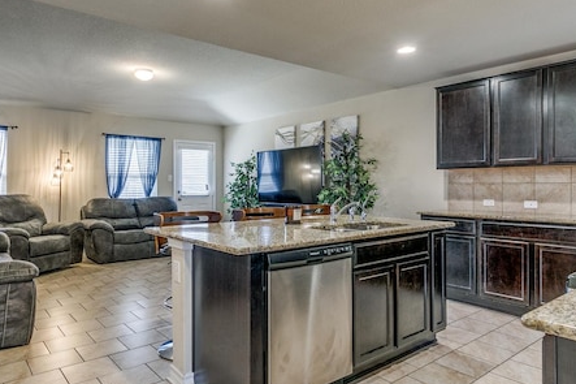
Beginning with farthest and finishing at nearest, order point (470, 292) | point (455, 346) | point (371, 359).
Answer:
point (470, 292)
point (455, 346)
point (371, 359)

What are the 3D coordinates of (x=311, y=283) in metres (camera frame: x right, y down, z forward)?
(0.13, 0.52, 2.32)

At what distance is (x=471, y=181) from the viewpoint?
4.76 m

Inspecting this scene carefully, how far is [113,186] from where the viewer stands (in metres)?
7.62

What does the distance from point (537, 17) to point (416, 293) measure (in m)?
2.32

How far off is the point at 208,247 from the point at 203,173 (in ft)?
22.2

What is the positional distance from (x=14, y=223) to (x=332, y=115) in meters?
5.15

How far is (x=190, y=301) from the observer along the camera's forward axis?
256cm

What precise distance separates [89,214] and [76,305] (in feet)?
10.0

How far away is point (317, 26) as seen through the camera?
3.25 m

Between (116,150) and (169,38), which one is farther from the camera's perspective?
(116,150)

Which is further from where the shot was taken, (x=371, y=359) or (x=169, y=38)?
(x=169, y=38)

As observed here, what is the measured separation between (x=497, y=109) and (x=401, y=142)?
1.44 meters

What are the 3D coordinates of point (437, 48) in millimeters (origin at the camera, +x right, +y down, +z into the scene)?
(1424, -1366, 3808)

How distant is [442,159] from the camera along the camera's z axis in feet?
15.3

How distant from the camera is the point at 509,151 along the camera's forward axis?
4.13m

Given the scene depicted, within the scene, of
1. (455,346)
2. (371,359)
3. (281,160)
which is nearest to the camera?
(371,359)

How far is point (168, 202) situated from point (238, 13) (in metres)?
5.33

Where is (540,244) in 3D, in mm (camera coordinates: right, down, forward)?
(2316, 474, 3734)

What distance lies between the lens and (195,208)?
8711 millimetres

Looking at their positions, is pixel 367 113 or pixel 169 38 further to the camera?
pixel 367 113

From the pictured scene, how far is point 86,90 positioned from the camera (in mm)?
6218

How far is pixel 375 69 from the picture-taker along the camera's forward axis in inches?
177
